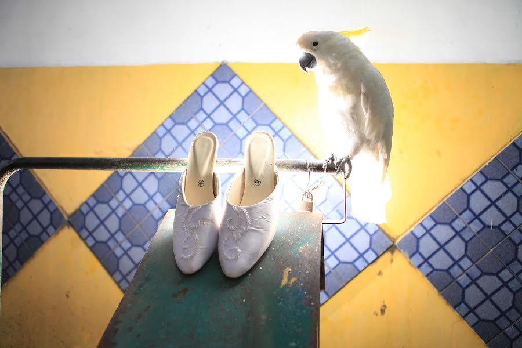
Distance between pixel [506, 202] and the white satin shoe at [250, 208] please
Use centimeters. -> about 68.8 centimeters
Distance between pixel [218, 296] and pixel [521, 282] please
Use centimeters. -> about 75.8 centimeters
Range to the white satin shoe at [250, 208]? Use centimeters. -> about 87.5 centimeters
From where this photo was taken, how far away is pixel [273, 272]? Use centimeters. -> about 87.6 centimeters
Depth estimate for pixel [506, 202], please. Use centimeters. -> about 129.1 centimeters
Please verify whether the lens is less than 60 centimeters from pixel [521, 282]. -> no
